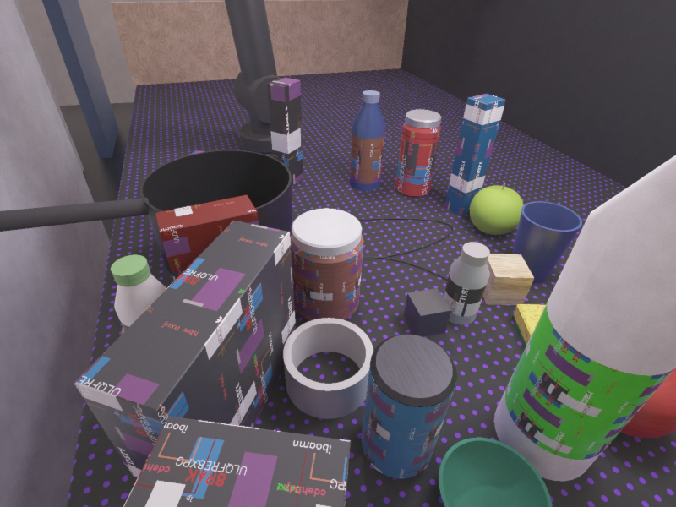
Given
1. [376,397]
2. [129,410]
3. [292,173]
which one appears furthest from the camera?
[292,173]

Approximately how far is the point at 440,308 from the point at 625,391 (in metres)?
0.211

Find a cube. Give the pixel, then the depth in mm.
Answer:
[427, 313], 461 mm

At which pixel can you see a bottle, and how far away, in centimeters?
(467, 283), 46.1 centimeters

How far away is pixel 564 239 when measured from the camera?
509 mm

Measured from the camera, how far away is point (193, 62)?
4.319 ft

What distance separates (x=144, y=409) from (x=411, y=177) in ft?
1.959

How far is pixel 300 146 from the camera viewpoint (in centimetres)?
76.0

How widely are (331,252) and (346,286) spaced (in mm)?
56

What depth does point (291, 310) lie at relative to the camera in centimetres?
42.9

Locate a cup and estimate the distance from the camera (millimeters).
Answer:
(542, 240), 515 millimeters

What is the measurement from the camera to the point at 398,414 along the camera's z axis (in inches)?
11.47

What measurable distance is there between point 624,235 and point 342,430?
0.290 metres

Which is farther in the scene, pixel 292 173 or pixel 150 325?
pixel 292 173

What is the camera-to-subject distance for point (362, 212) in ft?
2.322

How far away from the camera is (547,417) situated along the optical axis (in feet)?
1.044

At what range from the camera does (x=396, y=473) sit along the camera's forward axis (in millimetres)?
344

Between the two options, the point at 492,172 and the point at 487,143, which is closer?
the point at 487,143

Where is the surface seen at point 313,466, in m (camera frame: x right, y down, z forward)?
(-0.012, 0.100, 0.187)

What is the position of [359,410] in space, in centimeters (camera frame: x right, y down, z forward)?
(2.2, 15.9, 40.5)
